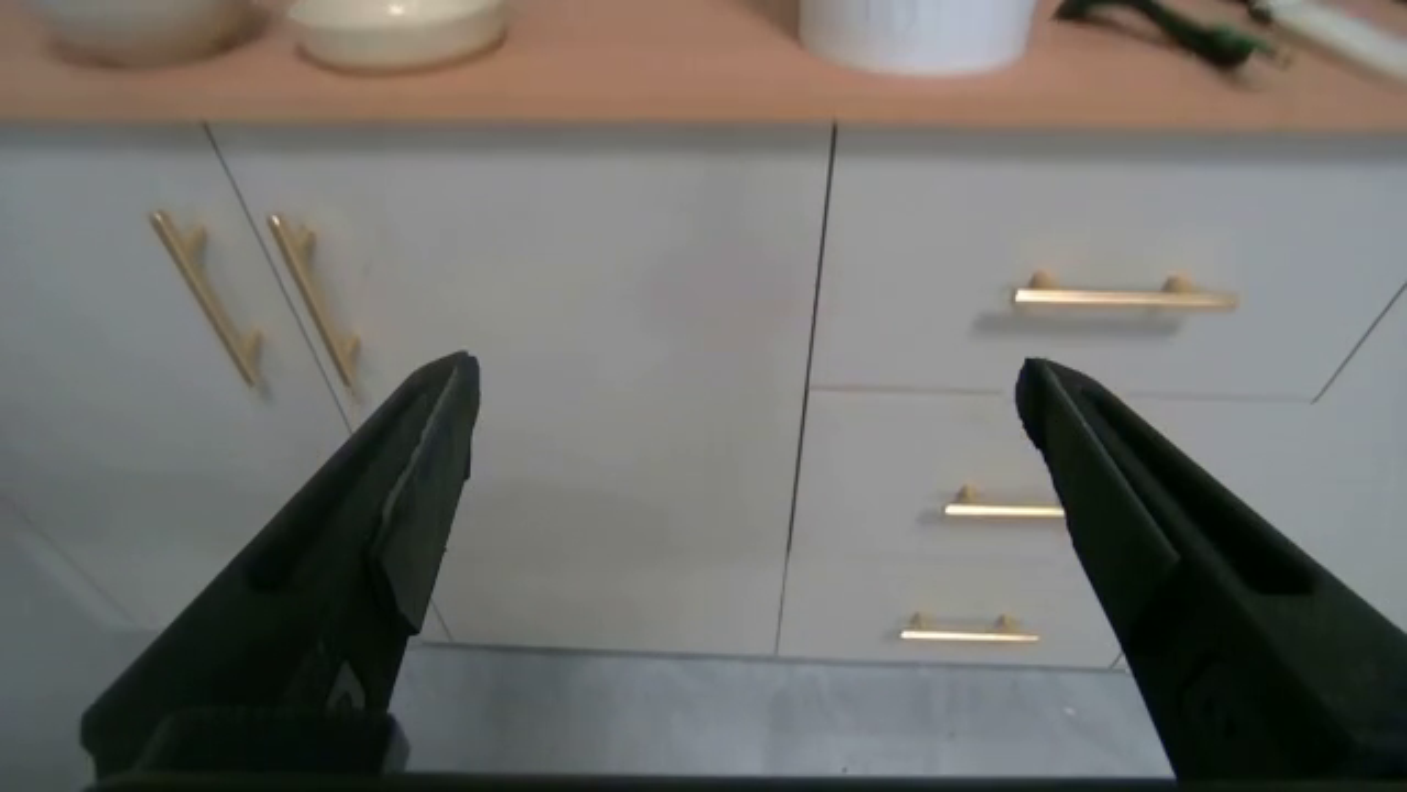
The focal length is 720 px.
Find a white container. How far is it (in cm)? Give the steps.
Pixel: (895, 36)
Endpoints: (801, 37), (1027, 37)
Span in pixels = 1027 - 801 = 226 px
Actual span ≈ 13.0 cm
Distance = focal length · actual span / span in pixels = 720 · 13.0 / 226 = 41.4 cm
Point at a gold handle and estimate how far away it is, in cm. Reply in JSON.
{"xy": [183, 243], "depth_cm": 48.0}
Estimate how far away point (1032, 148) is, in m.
0.423
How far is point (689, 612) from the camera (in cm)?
82.9
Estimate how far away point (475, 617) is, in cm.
87.3
